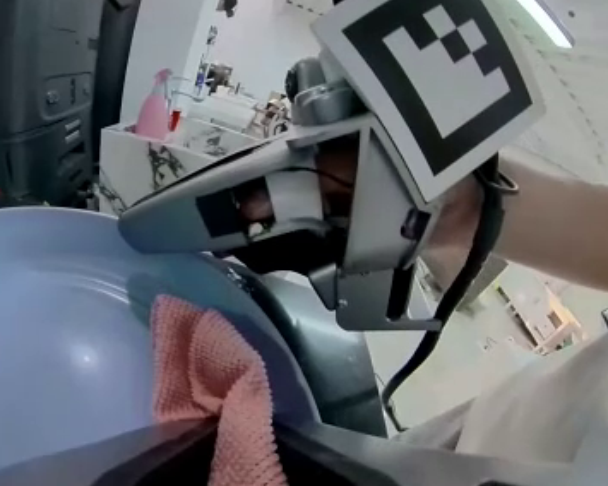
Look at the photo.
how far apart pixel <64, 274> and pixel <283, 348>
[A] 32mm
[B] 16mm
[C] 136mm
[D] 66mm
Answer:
C
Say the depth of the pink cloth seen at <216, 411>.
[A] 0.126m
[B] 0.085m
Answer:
B
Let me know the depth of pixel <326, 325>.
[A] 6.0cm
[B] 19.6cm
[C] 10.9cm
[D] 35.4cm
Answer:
B
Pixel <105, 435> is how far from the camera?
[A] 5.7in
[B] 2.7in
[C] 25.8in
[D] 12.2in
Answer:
B
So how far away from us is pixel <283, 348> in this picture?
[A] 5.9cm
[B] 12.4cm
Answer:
B
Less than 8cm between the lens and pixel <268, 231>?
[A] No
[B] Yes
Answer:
A
